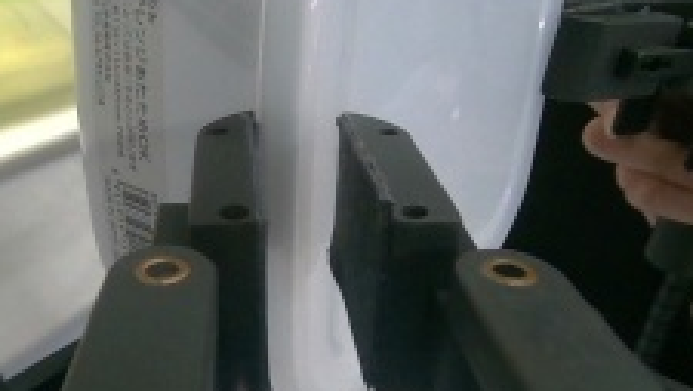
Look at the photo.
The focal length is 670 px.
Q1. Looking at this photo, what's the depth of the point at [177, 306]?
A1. The z-distance from the camera to the point at [177, 306] is 3 inches.

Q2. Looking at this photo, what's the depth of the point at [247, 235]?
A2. The z-distance from the camera to the point at [247, 235] is 3 inches.

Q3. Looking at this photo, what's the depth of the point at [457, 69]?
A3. The z-distance from the camera to the point at [457, 69] is 7 inches.

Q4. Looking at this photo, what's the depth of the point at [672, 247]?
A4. The z-distance from the camera to the point at [672, 247] is 11 inches.

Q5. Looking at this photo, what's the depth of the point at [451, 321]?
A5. The z-distance from the camera to the point at [451, 321] is 3 inches.

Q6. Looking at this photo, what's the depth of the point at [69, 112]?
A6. The z-distance from the camera to the point at [69, 112] is 10 inches.

